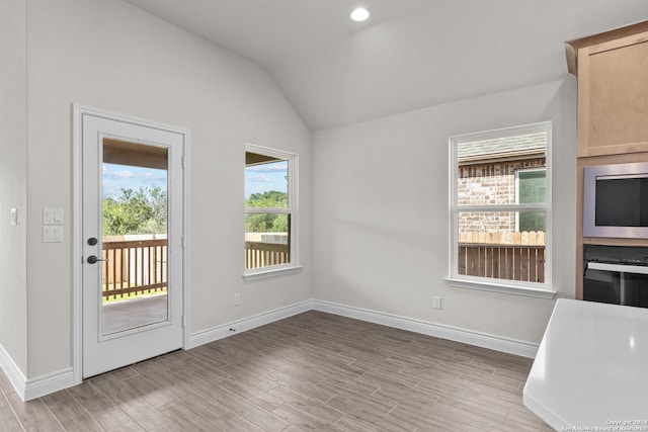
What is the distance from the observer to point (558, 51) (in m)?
2.85

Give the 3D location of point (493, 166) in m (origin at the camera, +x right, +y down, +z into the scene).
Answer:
(1.68, -0.49, 3.50)

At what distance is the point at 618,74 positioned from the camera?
2211 millimetres

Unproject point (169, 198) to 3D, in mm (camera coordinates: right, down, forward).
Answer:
(-1416, -158, 3238)

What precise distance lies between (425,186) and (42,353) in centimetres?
360

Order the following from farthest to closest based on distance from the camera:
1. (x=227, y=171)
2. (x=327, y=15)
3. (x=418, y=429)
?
(x=227, y=171), (x=327, y=15), (x=418, y=429)

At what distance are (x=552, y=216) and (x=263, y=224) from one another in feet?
9.79

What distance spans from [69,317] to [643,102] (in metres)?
4.11

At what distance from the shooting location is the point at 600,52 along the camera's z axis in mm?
2270

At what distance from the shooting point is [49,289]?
8.28 ft

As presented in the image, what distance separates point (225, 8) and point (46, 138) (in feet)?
5.67

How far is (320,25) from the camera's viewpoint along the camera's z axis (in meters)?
3.21

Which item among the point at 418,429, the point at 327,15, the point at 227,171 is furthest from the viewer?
the point at 227,171

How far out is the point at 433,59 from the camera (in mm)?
3303

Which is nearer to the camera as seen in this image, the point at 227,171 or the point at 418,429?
the point at 418,429

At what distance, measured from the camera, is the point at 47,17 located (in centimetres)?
250

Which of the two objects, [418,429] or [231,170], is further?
[231,170]

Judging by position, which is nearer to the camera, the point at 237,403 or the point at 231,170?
the point at 237,403

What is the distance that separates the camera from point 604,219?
2.26m

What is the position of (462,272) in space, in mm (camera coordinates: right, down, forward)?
(1446, 593, 3693)

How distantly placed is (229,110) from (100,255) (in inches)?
74.3

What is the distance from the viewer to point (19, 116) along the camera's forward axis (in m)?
2.53

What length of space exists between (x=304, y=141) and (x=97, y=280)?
2.90 meters
